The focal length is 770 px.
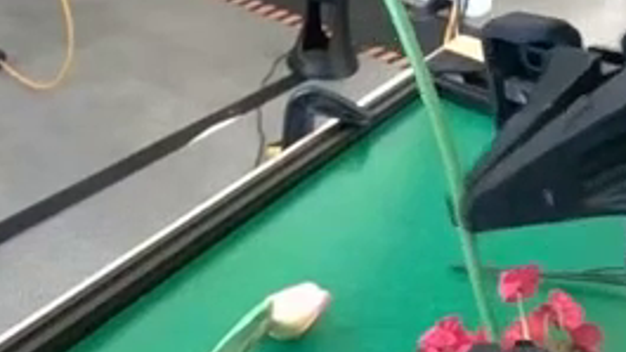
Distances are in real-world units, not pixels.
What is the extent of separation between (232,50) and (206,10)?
1.148ft

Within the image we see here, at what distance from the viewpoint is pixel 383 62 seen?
2.885m

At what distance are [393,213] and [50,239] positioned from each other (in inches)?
58.30

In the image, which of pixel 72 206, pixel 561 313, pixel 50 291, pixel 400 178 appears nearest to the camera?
pixel 561 313

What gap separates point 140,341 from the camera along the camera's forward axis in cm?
50.8

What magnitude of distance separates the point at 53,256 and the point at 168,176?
404 mm

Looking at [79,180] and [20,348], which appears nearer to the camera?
[20,348]

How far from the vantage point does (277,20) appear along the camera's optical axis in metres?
3.057

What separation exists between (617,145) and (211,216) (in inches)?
15.99

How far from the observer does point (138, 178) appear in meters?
2.165

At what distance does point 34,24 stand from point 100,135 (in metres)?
0.776

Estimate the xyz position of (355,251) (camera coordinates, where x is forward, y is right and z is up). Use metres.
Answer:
(0.595, 0.034, -0.059)

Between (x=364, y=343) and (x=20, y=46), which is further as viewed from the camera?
(x=20, y=46)

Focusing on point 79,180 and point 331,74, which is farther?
point 331,74

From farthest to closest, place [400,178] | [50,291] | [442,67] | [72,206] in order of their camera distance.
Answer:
1. [72,206]
2. [50,291]
3. [442,67]
4. [400,178]

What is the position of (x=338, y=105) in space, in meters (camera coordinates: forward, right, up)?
(0.729, 0.027, 0.065)

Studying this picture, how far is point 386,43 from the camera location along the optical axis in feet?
9.879

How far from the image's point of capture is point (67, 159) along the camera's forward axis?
2.224 metres

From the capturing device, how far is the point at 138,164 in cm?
221.6

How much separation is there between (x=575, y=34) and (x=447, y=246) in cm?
33.4

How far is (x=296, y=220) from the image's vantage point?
624 millimetres

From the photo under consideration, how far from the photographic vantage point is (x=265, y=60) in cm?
277.2

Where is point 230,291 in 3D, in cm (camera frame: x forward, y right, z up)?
(55.1, -5.6, -8.2)
